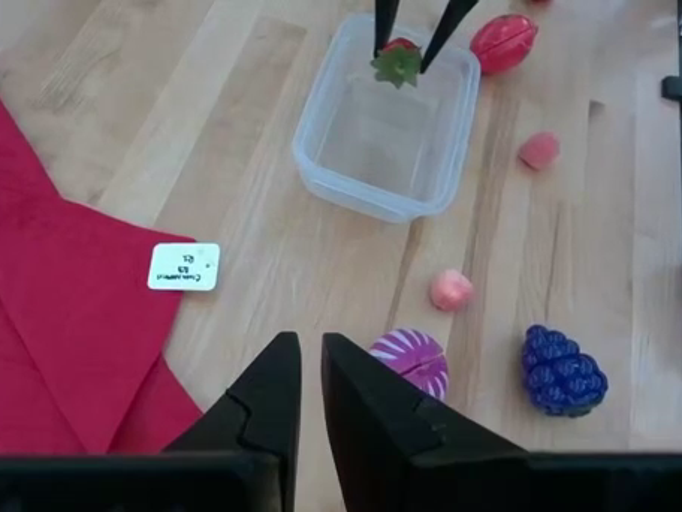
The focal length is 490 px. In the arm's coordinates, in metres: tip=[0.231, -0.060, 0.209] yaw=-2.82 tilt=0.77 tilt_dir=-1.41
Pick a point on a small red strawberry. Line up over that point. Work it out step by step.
Small red strawberry: pixel (397, 62)
Where the gripper would land: (235, 439)
Gap right in the image: about 0.107 m
Gap up in the image: about 0.263 m
Image right, in the arm's axes = (cos(yaw), sin(yaw)) = (cos(-2.82), sin(-2.82)) = (-0.949, -0.316)
Image up, in the arm's axes = (-sin(yaw), cos(yaw)) = (0.316, -0.949)
Move = gap right * image right + gap up * image up = 0.107 * (-0.949, -0.316) + 0.263 * (0.316, -0.949) = (-0.018, -0.283) m
Goal = tip + move = (0.231, -0.060) + (-0.018, -0.283) = (0.213, -0.343) m
Distance to move = sqrt((-0.018)^2 + (-0.283)^2) = 0.284 m
Already lined up (within 0.02 m)? 0.284 >= 0.02, so no
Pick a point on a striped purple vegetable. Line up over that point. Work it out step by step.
Striped purple vegetable: pixel (407, 349)
Where the gripper would land: (235, 439)
Gap right in the image: about 0.103 m
Gap up in the image: about 0.052 m
Image right, in the arm's axes = (cos(yaw), sin(yaw)) = (cos(-2.82), sin(-2.82)) = (-0.949, -0.316)
Image up, in the arm's axes = (-sin(yaw), cos(yaw)) = (0.316, -0.949)
Move = gap right * image right + gap up * image up = 0.103 * (-0.949, -0.316) + 0.052 * (0.316, -0.949) = (-0.081, -0.082) m
Goal = tip + move = (0.231, -0.060) + (-0.081, -0.082) = (0.150, -0.142) m
Distance to move = sqrt((-0.081)^2 + (-0.082)^2) = 0.115 m
Already lined up (within 0.02 m)? 0.115 >= 0.02, so no
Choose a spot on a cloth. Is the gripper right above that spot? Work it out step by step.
Cloth: pixel (54, 322)
Where the gripper would land: (235, 439)
Gap right in the image: about -0.122 m
Gap up in the image: about 0.071 m
Image right, in the arm's axes = (cos(yaw), sin(yaw)) = (cos(-2.82), sin(-2.82)) = (-0.949, -0.316)
Image up, in the arm's axes = (-sin(yaw), cos(yaw)) = (0.316, -0.949)
Move = gap right * image right + gap up * image up = -0.122 * (-0.949, -0.316) + 0.071 * (0.316, -0.949) = (0.138, -0.029) m
Goal = tip + move = (0.231, -0.060) + (0.138, -0.029) = (0.369, -0.089) m
Distance to move = sqrt(0.138^2 + (-0.029)^2) = 0.141 m
Lined up (within 0.02 m)? 0.141 >= 0.02, so no
